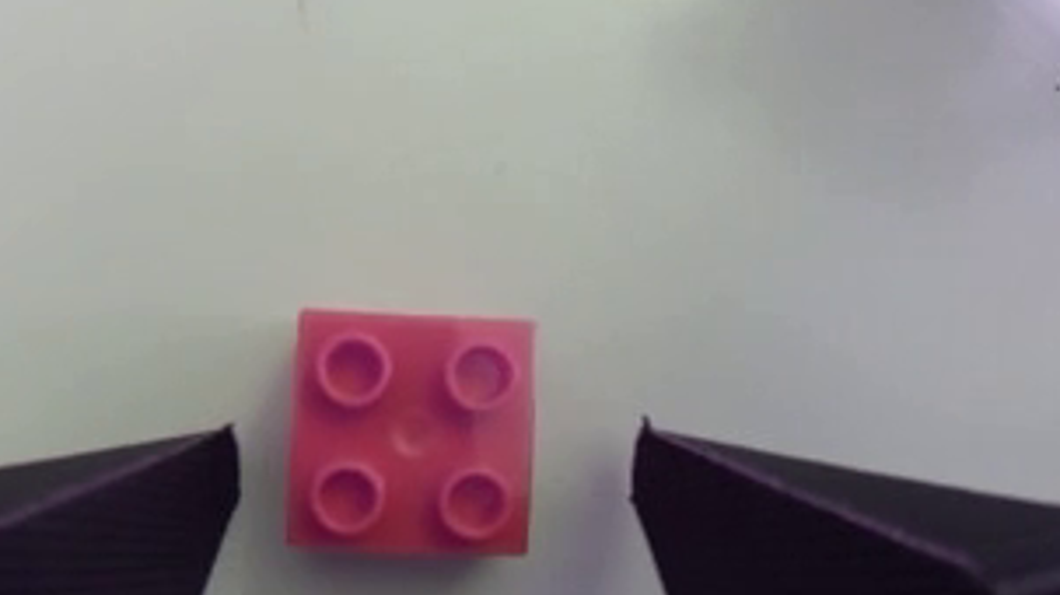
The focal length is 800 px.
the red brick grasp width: 30 mm
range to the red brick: 97 mm
